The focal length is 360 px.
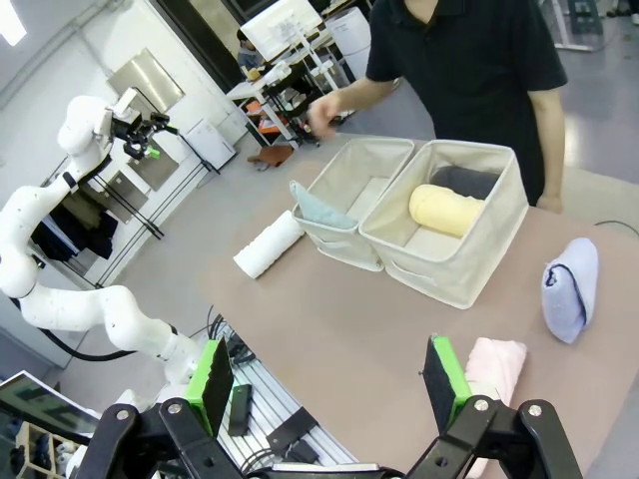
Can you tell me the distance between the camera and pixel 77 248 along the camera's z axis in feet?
10.902

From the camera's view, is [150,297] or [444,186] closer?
[444,186]

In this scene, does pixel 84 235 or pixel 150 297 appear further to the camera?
pixel 84 235

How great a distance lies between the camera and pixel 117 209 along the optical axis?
12.174 feet

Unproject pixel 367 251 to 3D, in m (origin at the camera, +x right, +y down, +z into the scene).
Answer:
(0.099, 0.007, 0.750)

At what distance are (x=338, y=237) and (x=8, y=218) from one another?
0.791m

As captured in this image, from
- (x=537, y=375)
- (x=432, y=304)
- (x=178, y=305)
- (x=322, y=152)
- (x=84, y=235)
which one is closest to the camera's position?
(x=537, y=375)

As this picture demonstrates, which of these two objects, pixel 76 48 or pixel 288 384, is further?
pixel 76 48

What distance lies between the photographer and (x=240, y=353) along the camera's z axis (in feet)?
3.469

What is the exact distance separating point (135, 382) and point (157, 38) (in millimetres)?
3608

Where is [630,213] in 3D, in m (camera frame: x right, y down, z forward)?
(1.506, -0.173, 1.294)

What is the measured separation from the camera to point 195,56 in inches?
146.34

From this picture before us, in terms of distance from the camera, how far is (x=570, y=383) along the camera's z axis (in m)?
0.434

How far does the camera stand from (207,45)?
365.7 cm

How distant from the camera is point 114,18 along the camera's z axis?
3.006 metres

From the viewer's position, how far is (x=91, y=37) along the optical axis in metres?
2.940

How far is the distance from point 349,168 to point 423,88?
282 millimetres

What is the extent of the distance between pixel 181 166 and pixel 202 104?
78.8 centimetres

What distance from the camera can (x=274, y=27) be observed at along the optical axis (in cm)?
268.8

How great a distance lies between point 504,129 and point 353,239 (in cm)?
43.5

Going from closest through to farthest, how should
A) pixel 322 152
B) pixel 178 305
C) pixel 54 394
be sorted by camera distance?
pixel 54 394 < pixel 178 305 < pixel 322 152

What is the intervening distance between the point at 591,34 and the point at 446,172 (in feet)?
10.187

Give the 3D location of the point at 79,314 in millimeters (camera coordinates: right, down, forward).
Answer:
(-607, 167, 769)
